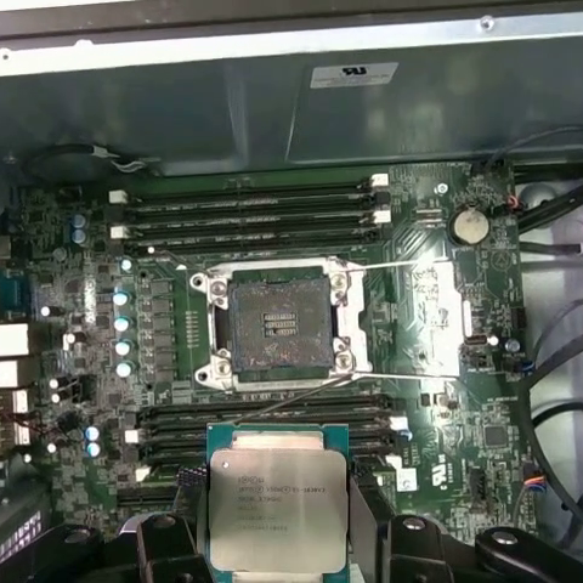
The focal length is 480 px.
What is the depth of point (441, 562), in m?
0.093
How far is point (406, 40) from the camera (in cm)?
13.5
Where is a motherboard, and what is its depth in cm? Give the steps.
Pixel: (196, 300)
Edge pixels: (42, 369), (523, 350)
Span in pixels = √((523 − 42)² + (369 − 350)²) = 481 px
Physical span ≈ 28.3 cm
Distance = focal length × physical span / span in pixels = 480 × 28.3 / 481 = 28.2 cm
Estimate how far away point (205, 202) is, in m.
0.285
